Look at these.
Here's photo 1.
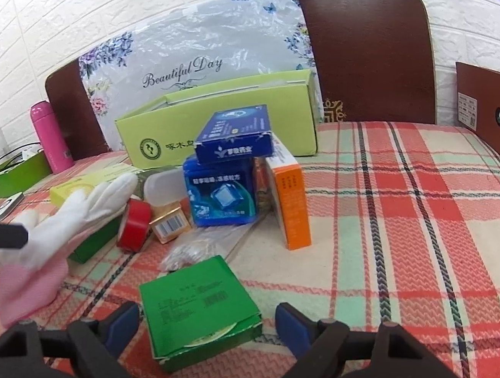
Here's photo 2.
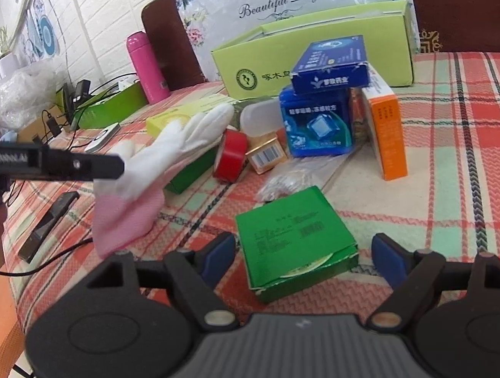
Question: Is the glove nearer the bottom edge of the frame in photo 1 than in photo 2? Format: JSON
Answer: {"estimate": "yes"}

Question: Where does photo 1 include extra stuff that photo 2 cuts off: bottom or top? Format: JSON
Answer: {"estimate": "top"}

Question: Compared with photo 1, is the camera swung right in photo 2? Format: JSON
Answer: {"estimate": "no"}

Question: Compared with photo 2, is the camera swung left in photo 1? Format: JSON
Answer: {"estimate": "no"}

